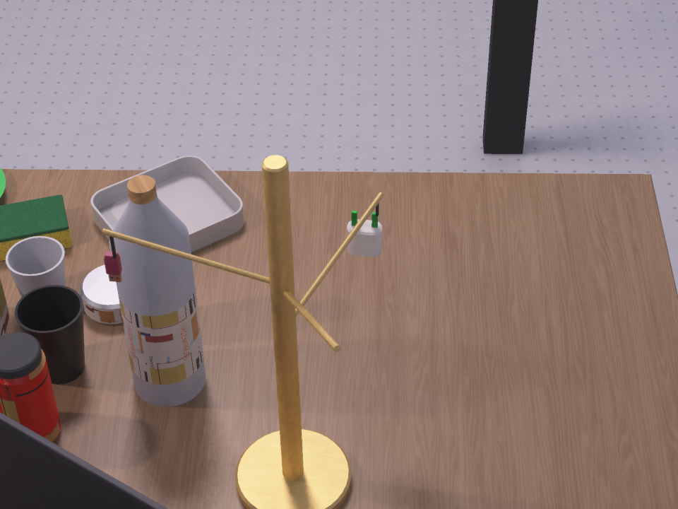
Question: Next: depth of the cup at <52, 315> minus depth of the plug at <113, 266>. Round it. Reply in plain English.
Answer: The cup at <52, 315> is farther from the camera than the plug at <113, 266> by 0.3 m.

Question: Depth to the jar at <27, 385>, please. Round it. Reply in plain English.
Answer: The distance from the camera to the jar at <27, 385> is 1.5 m.

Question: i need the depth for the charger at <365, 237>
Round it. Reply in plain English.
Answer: The scene depth at the charger at <365, 237> is 1.4 m.

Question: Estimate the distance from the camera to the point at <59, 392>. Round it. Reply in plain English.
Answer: Along the camera's viewing axis, the point at <59, 392> is 1.6 m out.

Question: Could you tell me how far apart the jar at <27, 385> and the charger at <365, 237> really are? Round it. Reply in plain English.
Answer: The direct distance between the jar at <27, 385> and the charger at <365, 237> works out to 0.4 m.

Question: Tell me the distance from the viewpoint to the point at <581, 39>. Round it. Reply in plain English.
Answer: Seen from the camera, the point at <581, 39> lies at a depth of 3.4 m.

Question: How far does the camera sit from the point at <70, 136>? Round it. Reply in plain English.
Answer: In this image, the depth of the point at <70, 136> is roughly 3.1 m.

